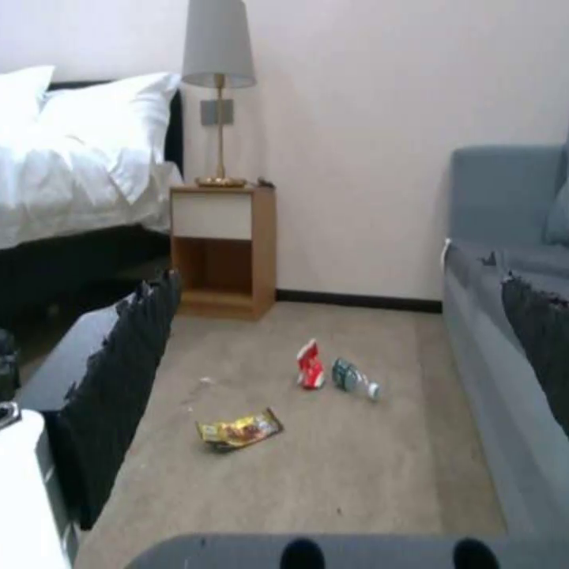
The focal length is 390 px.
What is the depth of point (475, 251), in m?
1.151
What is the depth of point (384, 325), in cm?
169.8
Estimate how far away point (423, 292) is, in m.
1.861
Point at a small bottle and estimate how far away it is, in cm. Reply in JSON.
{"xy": [356, 378], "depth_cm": 114.6}
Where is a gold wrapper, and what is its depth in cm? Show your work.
Position in the image: (239, 430)
Edge pixels: (201, 439), (282, 423)
Apparent size = sqrt((282 - 201)^2 + (439 - 423)^2) = 83 px
Real size: about 20.7 cm
Depth = focal length * real size / apparent size = 390 * 20.7 / 83 = 97.3 cm
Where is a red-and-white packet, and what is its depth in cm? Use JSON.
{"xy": [311, 366], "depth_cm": 122.6}
